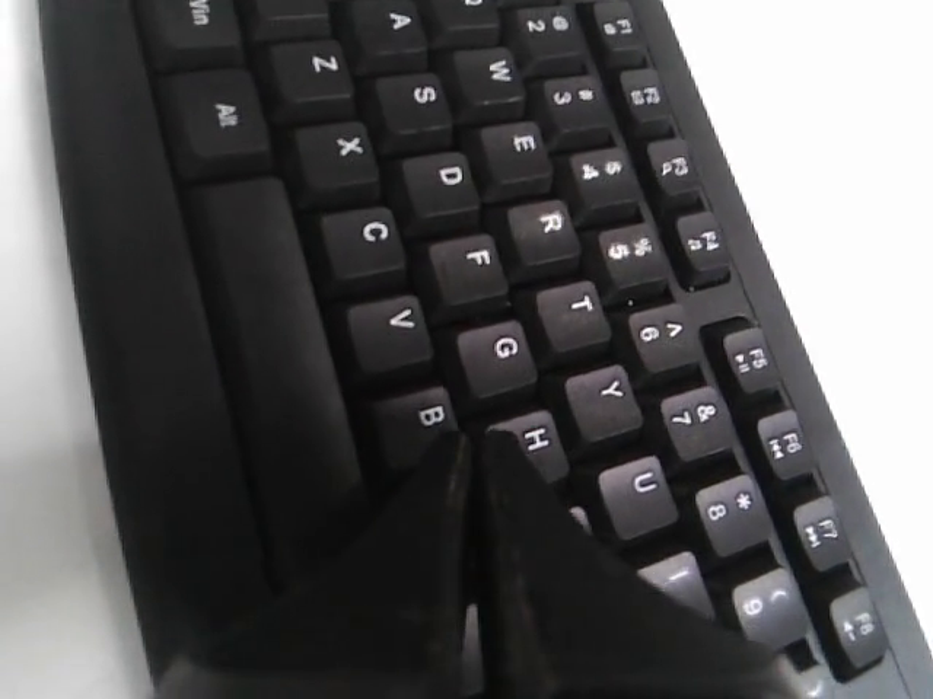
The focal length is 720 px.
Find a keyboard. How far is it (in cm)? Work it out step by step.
Position in the image: (373, 226)
Opposite edges: (86, 349), (802, 349)
Size in pixels = 802 - 86 = 716 px
Real size ~ 15.0 cm
Distance = focal length * real size / size in pixels = 720 * 15.0 / 716 = 15.1 cm
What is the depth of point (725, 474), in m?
0.150
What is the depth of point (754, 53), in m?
0.226
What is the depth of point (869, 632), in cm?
14.8
